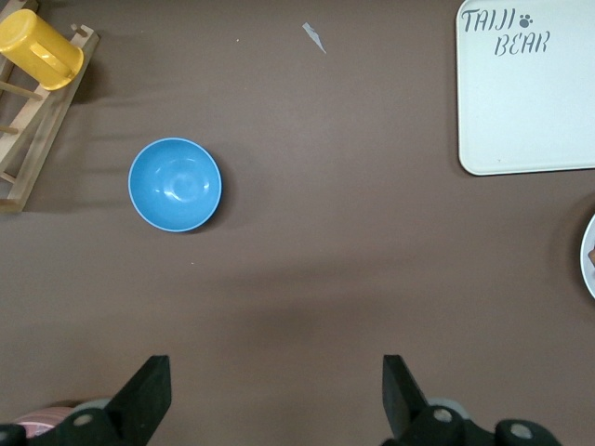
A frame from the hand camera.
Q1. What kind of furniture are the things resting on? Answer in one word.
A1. Table

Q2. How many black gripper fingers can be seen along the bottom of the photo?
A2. Two fingers

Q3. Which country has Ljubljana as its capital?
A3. Slovenia

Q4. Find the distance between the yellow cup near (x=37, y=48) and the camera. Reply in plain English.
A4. Along the camera's viewing axis, the yellow cup near (x=37, y=48) is 17.7 inches out.

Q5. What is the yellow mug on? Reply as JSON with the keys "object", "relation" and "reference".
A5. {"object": "yellow mug", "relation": "on", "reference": "wooden rack"}

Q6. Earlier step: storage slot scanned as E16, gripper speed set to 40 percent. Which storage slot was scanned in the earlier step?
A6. Slot E16

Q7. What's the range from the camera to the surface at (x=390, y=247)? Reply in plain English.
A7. In camera coordinates, the surface at (x=390, y=247) has a depth of 22.4 inches.

